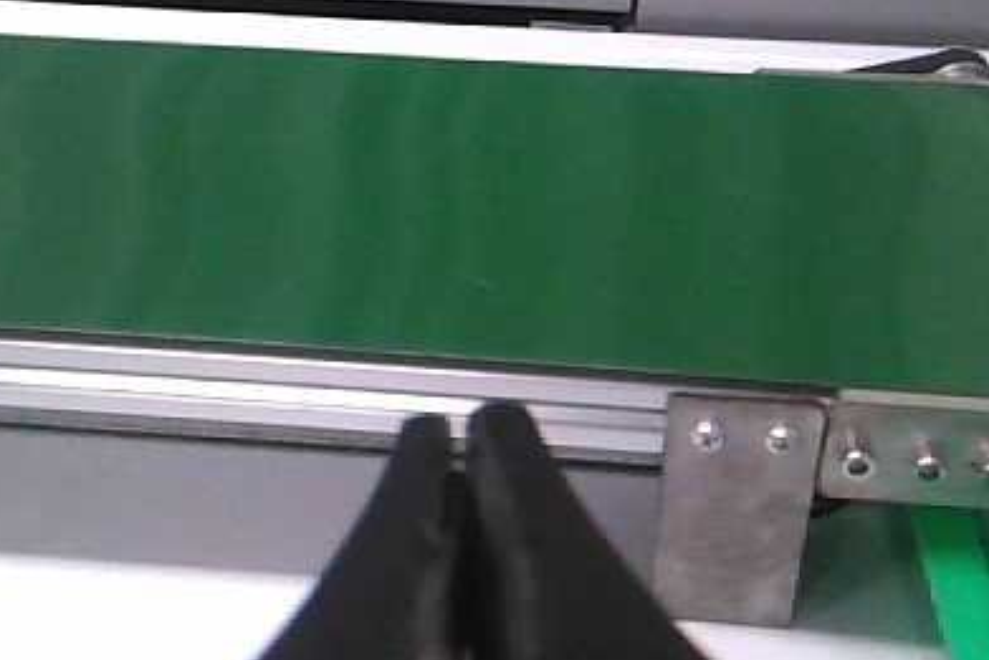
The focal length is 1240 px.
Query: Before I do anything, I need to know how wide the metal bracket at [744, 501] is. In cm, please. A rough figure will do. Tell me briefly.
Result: To fit around the metal bracket at [744, 501], the fingers should spread 3 cm.
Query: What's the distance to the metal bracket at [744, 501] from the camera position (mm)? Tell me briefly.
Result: The z-distance from the camera to the metal bracket at [744, 501] is 286 mm.
